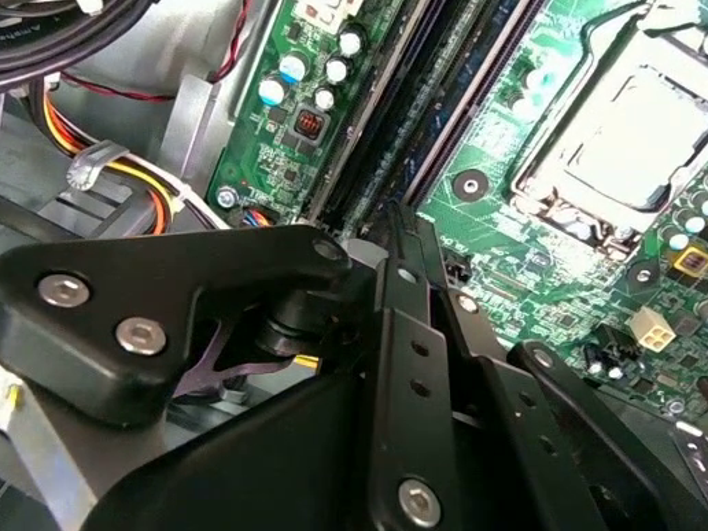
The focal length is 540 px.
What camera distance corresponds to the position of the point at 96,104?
0.20 m

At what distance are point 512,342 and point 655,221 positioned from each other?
0.07 meters

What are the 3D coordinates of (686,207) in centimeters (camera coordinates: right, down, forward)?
(11.5, -2.0, 18.5)

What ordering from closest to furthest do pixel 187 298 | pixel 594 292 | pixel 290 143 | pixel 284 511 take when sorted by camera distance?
pixel 284 511 < pixel 187 298 < pixel 290 143 < pixel 594 292

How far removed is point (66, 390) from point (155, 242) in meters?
0.03

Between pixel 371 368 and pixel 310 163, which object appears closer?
pixel 371 368

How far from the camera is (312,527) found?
62 millimetres

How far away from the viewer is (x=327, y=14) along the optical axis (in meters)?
0.14

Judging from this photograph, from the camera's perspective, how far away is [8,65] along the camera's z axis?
0.12 metres

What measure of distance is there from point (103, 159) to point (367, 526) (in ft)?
0.47

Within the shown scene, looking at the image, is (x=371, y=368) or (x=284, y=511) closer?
(x=284, y=511)

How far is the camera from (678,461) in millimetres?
223

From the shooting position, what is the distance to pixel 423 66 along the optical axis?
0.17 metres

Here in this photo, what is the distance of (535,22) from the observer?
0.16m

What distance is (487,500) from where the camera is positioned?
3.07 inches

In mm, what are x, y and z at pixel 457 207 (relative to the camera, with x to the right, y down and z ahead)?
(37, -20, 192)

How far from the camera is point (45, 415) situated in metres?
0.07

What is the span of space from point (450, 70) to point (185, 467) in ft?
0.46

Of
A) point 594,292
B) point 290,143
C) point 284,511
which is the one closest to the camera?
point 284,511

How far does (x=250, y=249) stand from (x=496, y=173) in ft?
0.36

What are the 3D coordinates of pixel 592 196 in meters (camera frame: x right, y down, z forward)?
(0.080, -0.023, 0.180)

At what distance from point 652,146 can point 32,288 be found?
6.85 inches

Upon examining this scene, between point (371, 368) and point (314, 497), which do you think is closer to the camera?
point (314, 497)
